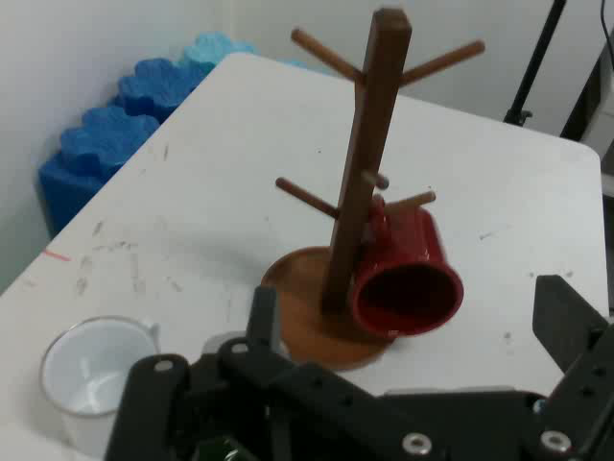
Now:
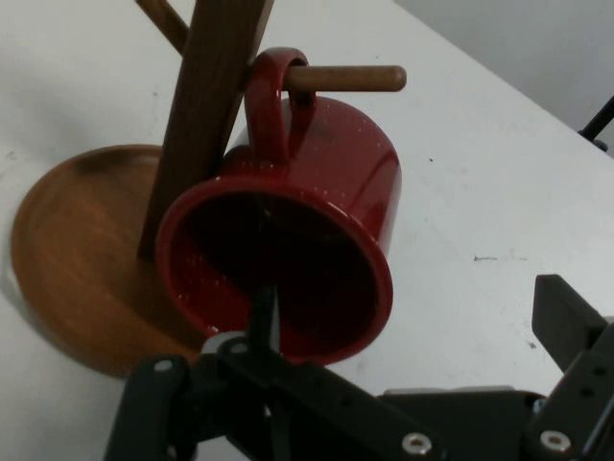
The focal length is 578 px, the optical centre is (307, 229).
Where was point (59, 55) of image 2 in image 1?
[202, 212]
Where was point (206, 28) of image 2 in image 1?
[349, 207]
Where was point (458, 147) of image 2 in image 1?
[440, 167]
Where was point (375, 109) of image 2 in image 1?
hidden
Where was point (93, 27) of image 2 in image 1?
[206, 185]
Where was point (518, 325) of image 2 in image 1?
[519, 268]
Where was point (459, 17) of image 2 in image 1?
hidden
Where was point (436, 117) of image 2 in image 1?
[419, 151]
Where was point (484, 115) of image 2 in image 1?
[447, 136]
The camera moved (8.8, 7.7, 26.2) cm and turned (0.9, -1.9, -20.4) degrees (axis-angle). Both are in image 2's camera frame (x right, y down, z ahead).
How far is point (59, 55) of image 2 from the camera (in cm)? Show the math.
In image 1: (202, 212)
Lens distortion: small
Without the rotation = (202, 212) rotated by (-0.9, 1.9, 20.4) degrees = (232, 189)
Disparity in x = 232 - 59 = 173 px
Pixels from centre = 232 - 307 = -75 px
Depth = (focal length · move right - pixels from centre · move ahead) / disparity = (578 · 8.8 - (-75) · 26.2) / 173 = (5086.4 - (-1965)) / 173 = 7051.4 / 173 = 40.8 cm
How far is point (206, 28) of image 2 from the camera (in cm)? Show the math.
In image 1: (349, 207)
Lens distortion: small
Without the rotation = (349, 207) rotated by (-0.9, 1.9, 20.4) degrees = (371, 235)
Disparity in y = 235 - 28 = 207 px
Pixels from centre = 235 - 229 = 6 px
Depth = (focal length · move down - pixels from centre · move ahead) / disparity = (578 · 7.7 - 6 · 26.2) / 207 = (4450.6 - 157.2) / 207 = 4293.4 / 207 = 20.7 cm
